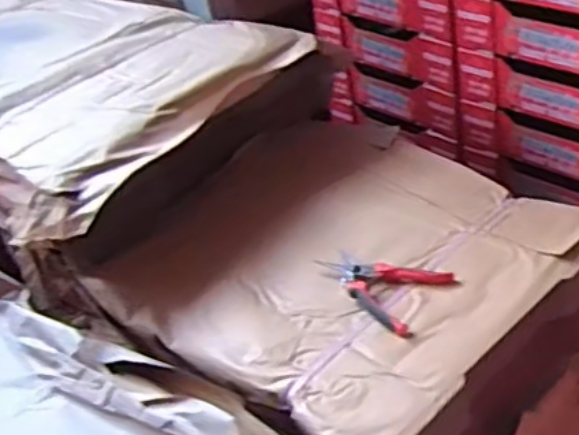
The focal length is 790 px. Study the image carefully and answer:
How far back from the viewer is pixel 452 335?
2.995 feet

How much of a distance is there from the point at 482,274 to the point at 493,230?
0.108m

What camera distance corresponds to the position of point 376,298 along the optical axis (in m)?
0.989

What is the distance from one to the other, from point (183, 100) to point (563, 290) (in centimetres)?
60.9

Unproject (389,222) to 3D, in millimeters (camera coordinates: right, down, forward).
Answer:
(144, 7, 1115)

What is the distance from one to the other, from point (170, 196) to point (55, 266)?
0.188m

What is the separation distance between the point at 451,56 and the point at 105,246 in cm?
69.1

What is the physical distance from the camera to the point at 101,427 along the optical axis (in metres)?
0.915

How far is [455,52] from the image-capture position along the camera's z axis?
4.611ft

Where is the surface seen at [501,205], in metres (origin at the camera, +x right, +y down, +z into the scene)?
(0.308, -0.017, 1.111)

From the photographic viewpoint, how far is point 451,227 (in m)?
1.086

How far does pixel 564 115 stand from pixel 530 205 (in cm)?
28.1

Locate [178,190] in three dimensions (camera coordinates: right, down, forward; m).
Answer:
(-0.153, -0.039, 1.234)

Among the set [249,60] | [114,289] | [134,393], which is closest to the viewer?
[134,393]

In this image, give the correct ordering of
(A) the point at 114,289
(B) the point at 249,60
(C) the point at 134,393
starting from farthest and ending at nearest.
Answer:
(B) the point at 249,60
(A) the point at 114,289
(C) the point at 134,393

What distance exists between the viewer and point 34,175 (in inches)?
43.02

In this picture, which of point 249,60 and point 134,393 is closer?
point 134,393

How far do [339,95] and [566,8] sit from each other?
0.666 metres

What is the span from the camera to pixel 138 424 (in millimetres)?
899

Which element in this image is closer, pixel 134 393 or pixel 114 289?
pixel 134 393

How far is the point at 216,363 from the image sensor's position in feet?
3.122

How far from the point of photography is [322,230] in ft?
3.714
